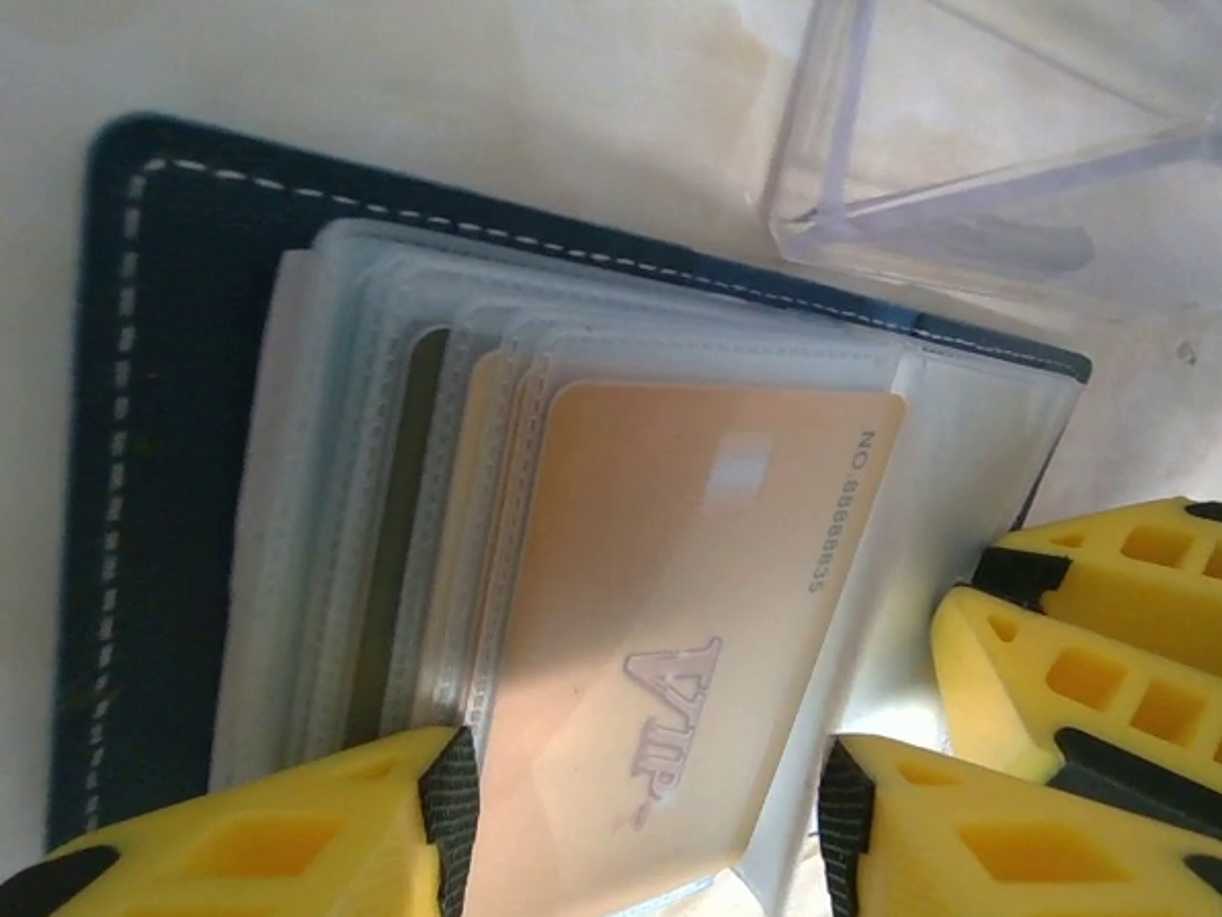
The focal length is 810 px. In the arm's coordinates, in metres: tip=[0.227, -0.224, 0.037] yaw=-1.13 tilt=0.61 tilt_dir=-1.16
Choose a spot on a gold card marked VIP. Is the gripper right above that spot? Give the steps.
Gold card marked VIP: pixel (677, 632)
Spot straight below the gripper: (604, 718)
Gap right in the image ≈ 0.011 m
Gap up in the image ≈ 0.009 m
Image right, in the arm's axes = (cos(yaw), sin(yaw)) = (cos(-1.13), sin(-1.13)) = (0.427, -0.904)
Image up, in the arm's axes = (-sin(yaw), cos(yaw)) = (0.904, 0.427)
Move = gap right × image right + gap up × image up = 0.011 × (0.427, -0.904) + 0.009 × (0.904, 0.427) = (0.013, -0.006) m
New position = tip + move = (0.227, -0.224) + (0.013, -0.006) = (0.240, -0.230) m
Length of the move = √(0.013² + (-0.006)²) = 0.014 m
Lined up (within 0.02 m)? 0.014 < 0.02, so yes
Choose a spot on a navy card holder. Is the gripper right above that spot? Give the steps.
Navy card holder: pixel (185, 386)
Spot straight below the gripper: (604, 718)
Gap right in the image ≈ -0.035 m
Gap up in the image ≈ 0.048 m
Image right, in the arm's axes = (cos(yaw), sin(yaw)) = (cos(-1.13), sin(-1.13)) = (0.427, -0.904)
Image up, in the arm's axes = (-sin(yaw), cos(yaw)) = (0.904, 0.427)
Move = gap right × image right + gap up × image up = -0.035 × (0.427, -0.904) + 0.048 × (0.904, 0.427) = (0.028, 0.052) m
New position = tip + move = (0.227, -0.224) + (0.028, 0.052) = (0.255, -0.172) m
Length of the move = √(0.028² + 0.052²) = 0.059 m
Lined up (within 0.02 m)? 0.059 ≥ 0.02, so no
